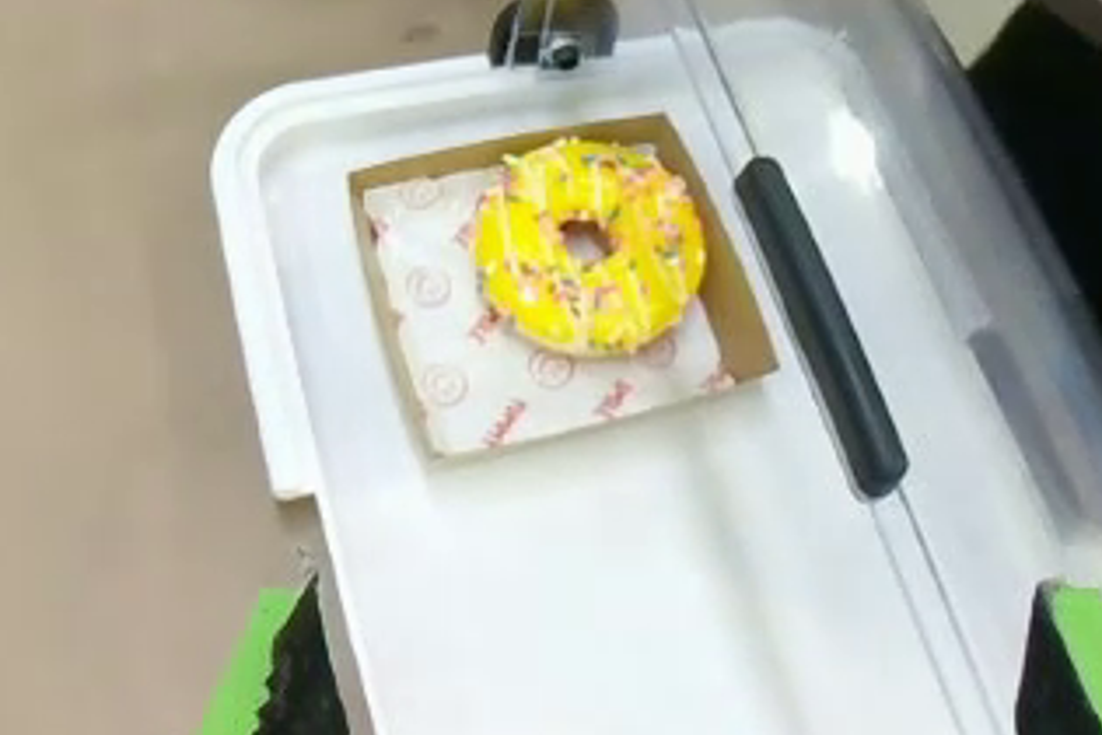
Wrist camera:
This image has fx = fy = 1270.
For the yellow donut, is its width over 17cm?
1. No 2. Yes
Answer: 1
Range to the yellow donut?
1. 22cm 2. 49cm
Answer: 2
